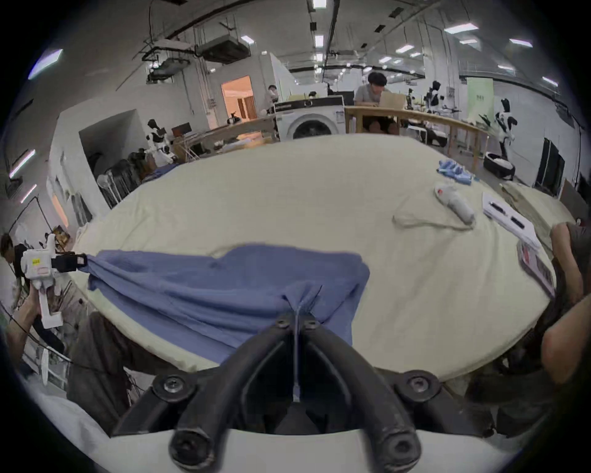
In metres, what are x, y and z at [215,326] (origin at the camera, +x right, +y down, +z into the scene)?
(-0.100, 0.112, 0.185)

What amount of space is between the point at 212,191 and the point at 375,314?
1.769ft

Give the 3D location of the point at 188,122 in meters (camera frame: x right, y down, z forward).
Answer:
(-3.695, -3.956, 4.485)

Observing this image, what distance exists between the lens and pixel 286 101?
1.182 meters

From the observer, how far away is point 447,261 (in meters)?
0.190

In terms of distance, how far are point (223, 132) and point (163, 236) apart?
152.3 cm

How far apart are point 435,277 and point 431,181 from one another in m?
0.346

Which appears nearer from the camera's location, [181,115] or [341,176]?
[341,176]

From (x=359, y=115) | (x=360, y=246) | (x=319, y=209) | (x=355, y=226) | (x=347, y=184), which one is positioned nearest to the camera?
(x=360, y=246)

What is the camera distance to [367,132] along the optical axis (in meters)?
1.712

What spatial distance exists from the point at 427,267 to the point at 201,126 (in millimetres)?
6832

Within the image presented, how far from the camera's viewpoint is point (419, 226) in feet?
0.830

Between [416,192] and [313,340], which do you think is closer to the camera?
[313,340]

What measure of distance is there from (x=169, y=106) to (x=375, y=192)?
656.6 cm

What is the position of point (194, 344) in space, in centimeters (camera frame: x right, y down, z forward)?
(-13.1, 13.9, 17.4)

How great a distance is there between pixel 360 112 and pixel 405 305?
5.171 feet

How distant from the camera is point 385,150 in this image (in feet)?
2.017

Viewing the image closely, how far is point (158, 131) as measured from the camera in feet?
8.245

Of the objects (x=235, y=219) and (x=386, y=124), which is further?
(x=386, y=124)

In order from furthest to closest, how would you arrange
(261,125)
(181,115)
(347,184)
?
(181,115) → (261,125) → (347,184)

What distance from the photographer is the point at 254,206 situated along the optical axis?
1.238ft

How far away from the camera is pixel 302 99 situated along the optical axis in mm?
1152

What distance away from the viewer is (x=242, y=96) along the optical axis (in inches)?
188.35
